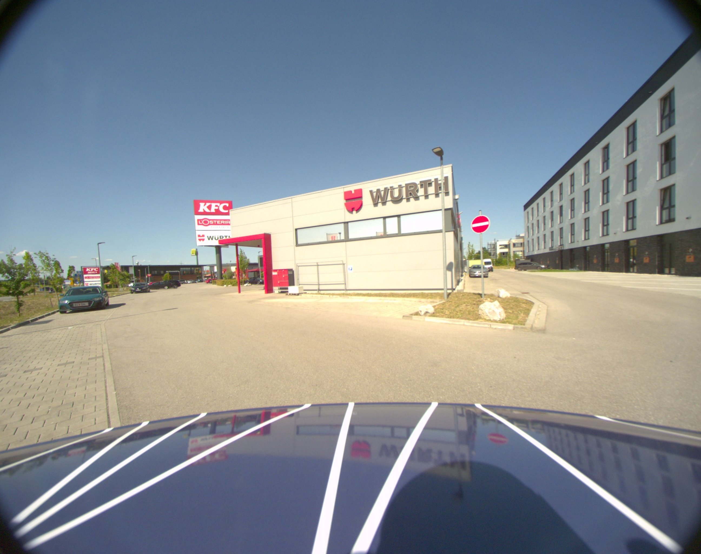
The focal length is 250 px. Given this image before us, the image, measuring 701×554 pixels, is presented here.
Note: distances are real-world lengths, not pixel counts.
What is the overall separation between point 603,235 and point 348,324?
3141cm

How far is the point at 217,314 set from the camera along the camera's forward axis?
34.4 feet

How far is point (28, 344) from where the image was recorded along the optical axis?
7.33m

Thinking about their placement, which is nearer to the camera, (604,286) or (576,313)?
(576,313)

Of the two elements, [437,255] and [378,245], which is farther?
[378,245]

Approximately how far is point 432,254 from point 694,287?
10.8 meters

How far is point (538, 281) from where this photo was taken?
1782 cm

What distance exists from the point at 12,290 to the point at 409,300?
104 feet

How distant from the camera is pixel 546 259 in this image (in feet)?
140

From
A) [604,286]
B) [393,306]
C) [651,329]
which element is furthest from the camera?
[604,286]

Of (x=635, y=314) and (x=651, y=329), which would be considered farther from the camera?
(x=635, y=314)

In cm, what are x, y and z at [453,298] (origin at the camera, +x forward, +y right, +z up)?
(1041, 428, -78)

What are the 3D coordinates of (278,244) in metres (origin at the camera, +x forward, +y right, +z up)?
(17.70, -5.31, 2.52)

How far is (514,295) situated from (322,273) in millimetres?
10732

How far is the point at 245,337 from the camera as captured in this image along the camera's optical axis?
6.49m

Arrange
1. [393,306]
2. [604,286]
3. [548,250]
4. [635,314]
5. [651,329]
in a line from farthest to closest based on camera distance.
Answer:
[548,250] → [604,286] → [393,306] → [635,314] → [651,329]

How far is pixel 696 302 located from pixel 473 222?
7132mm

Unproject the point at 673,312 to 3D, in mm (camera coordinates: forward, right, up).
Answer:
(6493, 8494, -854)

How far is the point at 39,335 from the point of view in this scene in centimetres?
863

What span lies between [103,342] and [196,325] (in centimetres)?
228

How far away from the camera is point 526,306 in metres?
7.78

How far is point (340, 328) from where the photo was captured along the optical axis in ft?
22.9

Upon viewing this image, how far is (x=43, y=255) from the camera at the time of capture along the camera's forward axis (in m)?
25.4
